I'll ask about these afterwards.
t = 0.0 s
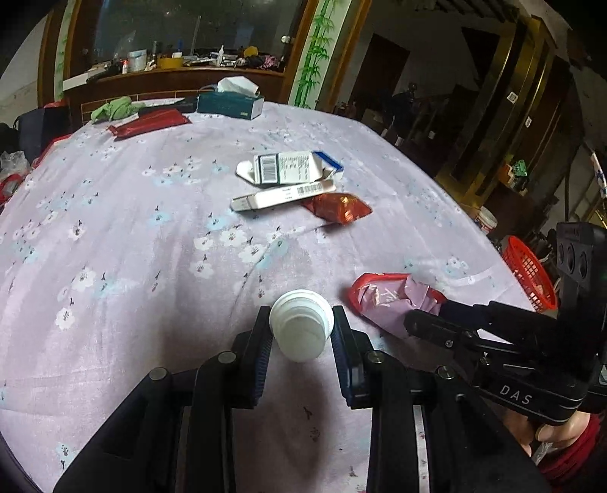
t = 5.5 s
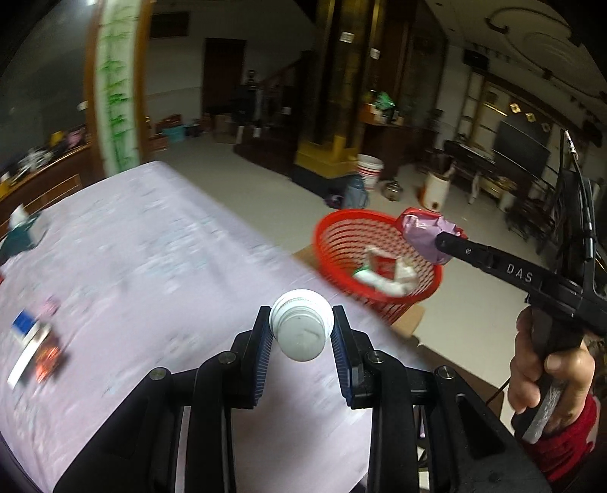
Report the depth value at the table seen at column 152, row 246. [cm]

The z-distance from the camera to the table seen at column 152, row 246 is 31.8 cm.

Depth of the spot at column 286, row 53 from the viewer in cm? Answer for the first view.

The spot at column 286, row 53 is at a depth of 81.2 cm.

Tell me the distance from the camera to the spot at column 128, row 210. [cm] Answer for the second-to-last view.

The spot at column 128, row 210 has a depth from the camera of 19.3 cm.

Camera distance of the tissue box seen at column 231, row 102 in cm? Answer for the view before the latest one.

In camera coordinates, the tissue box seen at column 231, row 102 has a depth of 42.7 cm.

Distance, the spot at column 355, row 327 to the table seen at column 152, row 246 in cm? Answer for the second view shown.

Taking depth into account, the spot at column 355, row 327 and the table seen at column 152, row 246 are 32.1 cm apart.

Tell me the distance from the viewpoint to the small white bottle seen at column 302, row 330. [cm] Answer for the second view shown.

The small white bottle seen at column 302, row 330 has a depth from the camera of 9.8 cm.

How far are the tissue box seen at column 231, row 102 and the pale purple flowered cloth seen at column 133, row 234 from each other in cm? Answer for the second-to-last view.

Measured point to point, the tissue box seen at column 231, row 102 and the pale purple flowered cloth seen at column 133, row 234 are 40.6 cm apart.

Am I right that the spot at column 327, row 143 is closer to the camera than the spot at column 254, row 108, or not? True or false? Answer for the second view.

True

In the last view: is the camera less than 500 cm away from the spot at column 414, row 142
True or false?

True

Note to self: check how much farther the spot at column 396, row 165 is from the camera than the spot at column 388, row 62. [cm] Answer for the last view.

Along the optical axis, the spot at column 396, row 165 is offset behind the spot at column 388, row 62 by 75.1 cm.

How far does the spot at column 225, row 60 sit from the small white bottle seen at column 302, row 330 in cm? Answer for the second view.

The Euclidean distance from the small white bottle seen at column 302, row 330 to the spot at column 225, row 60 measures 516.1 cm.

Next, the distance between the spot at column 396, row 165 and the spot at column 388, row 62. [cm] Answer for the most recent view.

A straight line from the spot at column 396, row 165 to the spot at column 388, row 62 would be 135.0 cm long.

